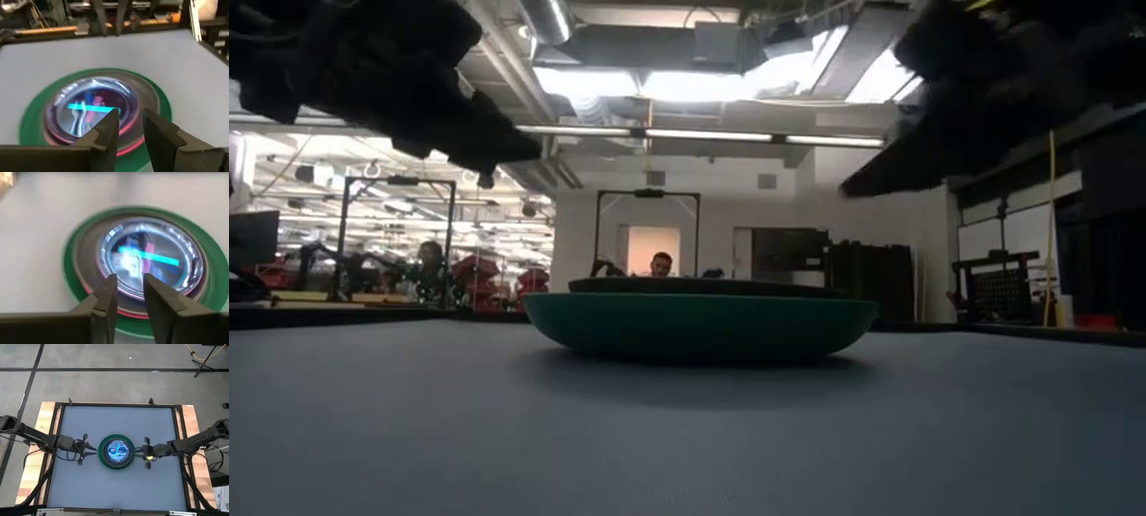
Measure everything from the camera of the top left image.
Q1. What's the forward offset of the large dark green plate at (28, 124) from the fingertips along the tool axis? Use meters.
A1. That'd be 0.118 meters.

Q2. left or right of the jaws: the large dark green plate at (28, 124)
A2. From what I can see, left.

